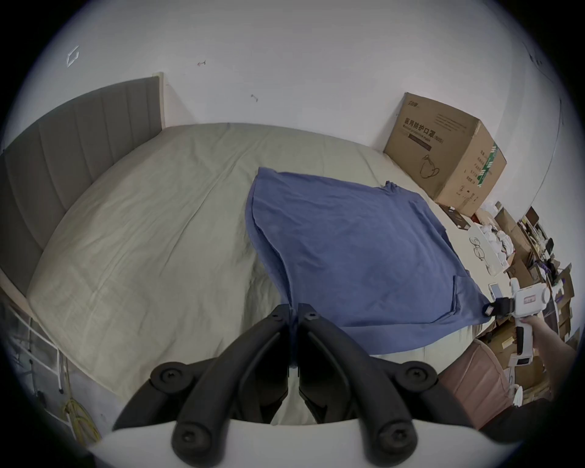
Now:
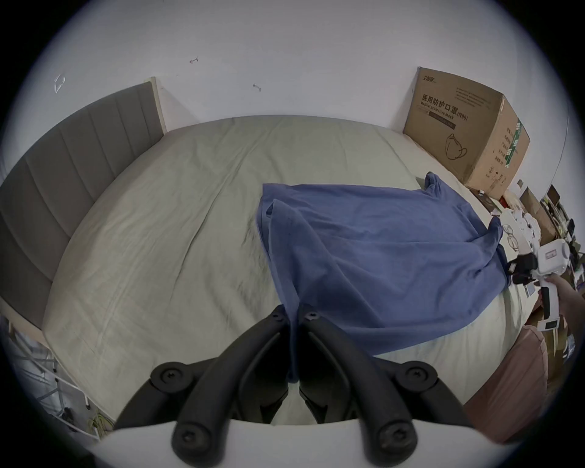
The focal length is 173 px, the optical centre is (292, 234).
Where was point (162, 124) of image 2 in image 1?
[162, 120]
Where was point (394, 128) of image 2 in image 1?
[375, 147]
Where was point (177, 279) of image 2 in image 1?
[175, 247]
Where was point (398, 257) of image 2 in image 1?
[357, 246]
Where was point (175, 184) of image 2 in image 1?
[175, 174]
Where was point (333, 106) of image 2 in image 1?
[321, 122]
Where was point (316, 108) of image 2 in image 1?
[305, 123]
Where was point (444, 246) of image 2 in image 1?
[401, 243]
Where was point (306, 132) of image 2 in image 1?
[293, 144]
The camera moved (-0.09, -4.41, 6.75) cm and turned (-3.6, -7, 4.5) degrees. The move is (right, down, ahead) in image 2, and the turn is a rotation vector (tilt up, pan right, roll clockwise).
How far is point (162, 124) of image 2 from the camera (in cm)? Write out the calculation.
Same point in image 1: (162, 120)
Lens distortion: too large to triangulate
Estimated depth ~ 69.3 cm
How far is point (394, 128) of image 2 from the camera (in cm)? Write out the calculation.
Same point in image 1: (375, 147)
Lens distortion: too large to triangulate
Estimated depth ~ 86.7 cm
